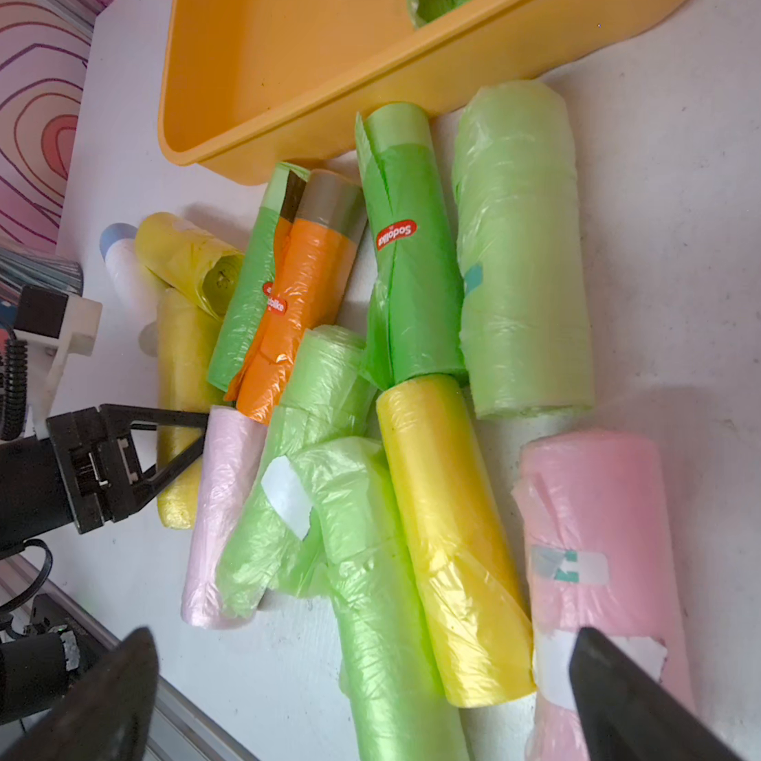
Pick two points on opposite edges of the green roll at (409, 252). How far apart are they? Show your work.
Physical span ≈ 14.4 cm
Edge pixels: (402, 103), (415, 377)
Span in the image = √((415 - 402)² + (377 - 103)²) = 274 px
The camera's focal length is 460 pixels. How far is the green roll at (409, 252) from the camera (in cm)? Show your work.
Distance = focal length × physical span / span in the image = 460 × 14.4 / 274 = 24.2 cm
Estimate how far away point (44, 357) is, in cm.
29.5
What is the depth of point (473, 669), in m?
0.191
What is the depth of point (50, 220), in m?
0.688
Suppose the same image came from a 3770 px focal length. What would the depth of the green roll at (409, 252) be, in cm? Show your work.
Distance = focal length × physical span / span in the image = 3770 × 14.4 / 274 = 198.1 cm
